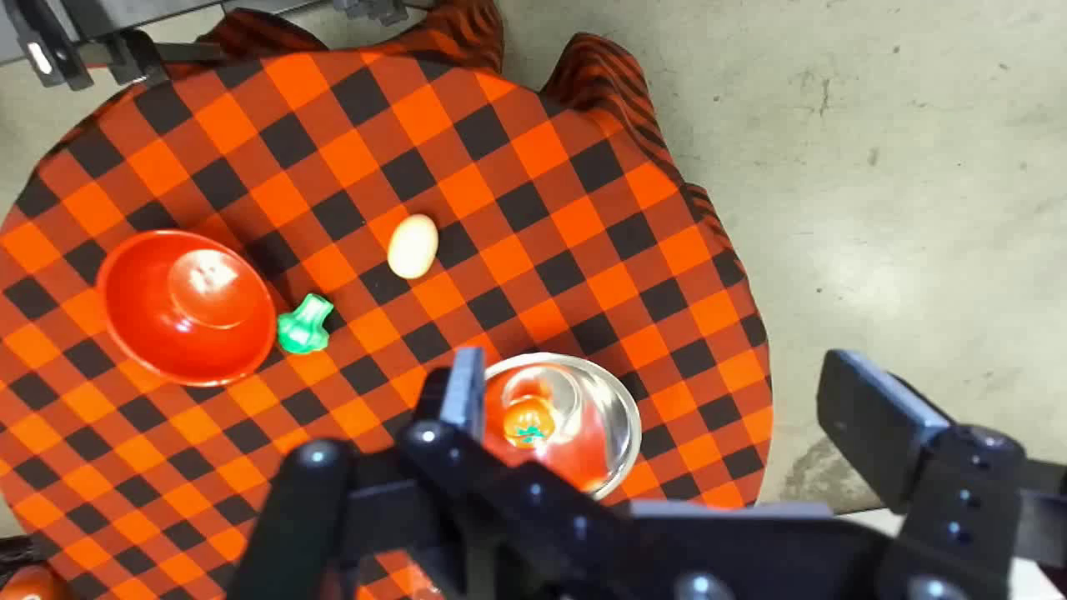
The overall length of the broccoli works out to 58 mm.
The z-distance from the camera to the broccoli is 589 mm.
